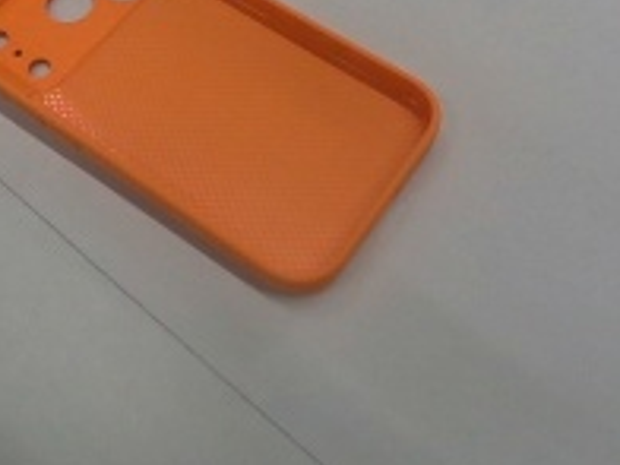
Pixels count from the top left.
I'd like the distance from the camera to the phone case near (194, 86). Maybe 214 millimetres.
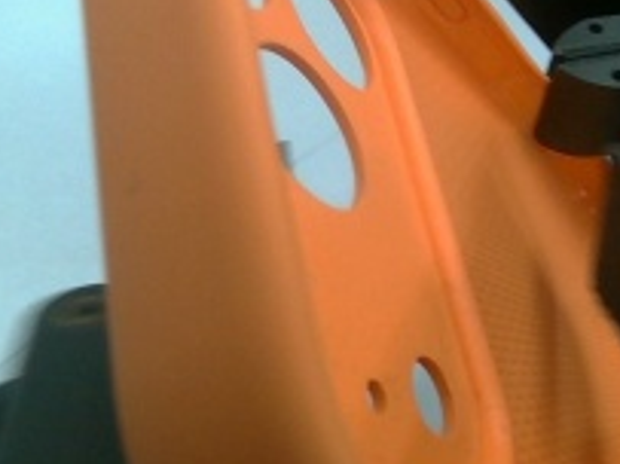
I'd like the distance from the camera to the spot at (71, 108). Maybe 245 millimetres.
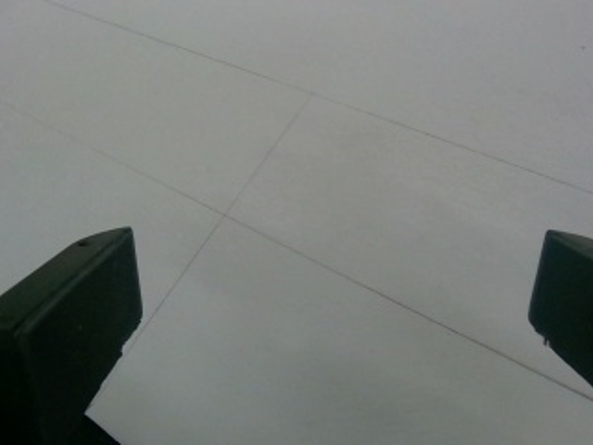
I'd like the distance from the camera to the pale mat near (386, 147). Maybe 218 millimetres.
